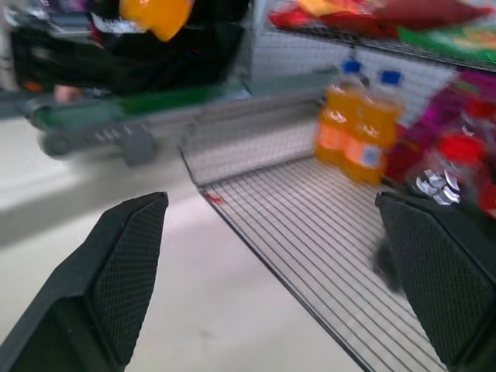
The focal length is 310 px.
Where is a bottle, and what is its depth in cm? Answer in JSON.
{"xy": [338, 115], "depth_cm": 45.0}
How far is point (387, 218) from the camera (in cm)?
9.4
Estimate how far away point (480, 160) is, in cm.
24.0
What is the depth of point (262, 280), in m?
0.298
